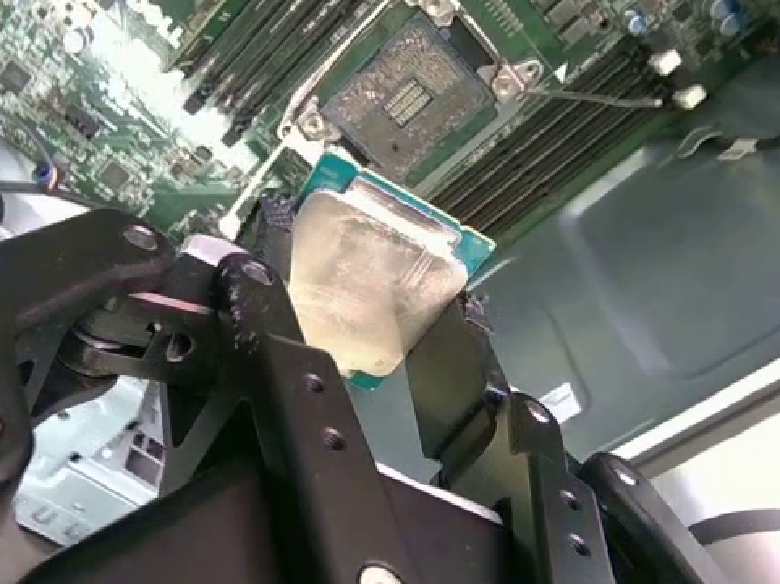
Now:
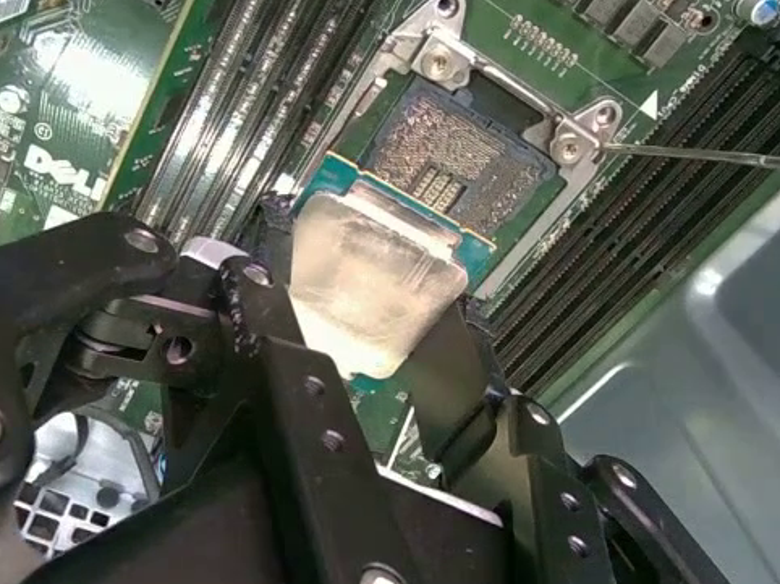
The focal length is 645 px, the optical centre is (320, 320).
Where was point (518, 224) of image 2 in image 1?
[461, 136]
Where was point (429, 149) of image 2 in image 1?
[415, 64]
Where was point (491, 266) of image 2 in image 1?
[436, 164]
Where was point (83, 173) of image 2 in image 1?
[167, 20]
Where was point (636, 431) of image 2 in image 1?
[509, 298]
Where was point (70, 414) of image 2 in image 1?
hidden
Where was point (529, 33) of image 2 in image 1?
[496, 1]
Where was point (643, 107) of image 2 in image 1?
[556, 72]
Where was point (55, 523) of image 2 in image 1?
hidden
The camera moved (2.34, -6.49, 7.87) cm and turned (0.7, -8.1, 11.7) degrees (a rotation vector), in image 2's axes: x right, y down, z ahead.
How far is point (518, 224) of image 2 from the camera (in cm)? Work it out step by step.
In image 1: (461, 136)
Lens distortion: small
With the camera's turn undone = (461, 136) rotated by (-0.7, 8.1, -11.7) degrees = (517, 103)
Disparity in y = 103 - 224 = -121 px
Pixels from centre = 103 - 320 = -217 px
Depth = (focal length * move down - pixels from centre * move ahead) / disparity = (645 * (-6.49) - (-217) * 7.87) / (-121) = (-4186.05 - (-1707.79)) / (-121) = -2478.26 / (-121) = 20.5 cm
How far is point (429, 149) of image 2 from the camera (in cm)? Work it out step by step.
In image 1: (415, 64)
Lens distortion: small
With the camera's turn undone = (415, 64) rotated by (-0.7, 8.1, -11.7) degrees = (454, 43)
Disparity in y = 43 - 149 = -106 px
Pixels from centre = 43 - 320 = -277 px
Depth = (focal length * move down - pixels from centre * move ahead) / disparity = (645 * (-6.49) - (-277) * 7.87) / (-106) = (-4186.05 - (-2179.99)) / (-106) = -2006.06 / (-106) = 18.9 cm
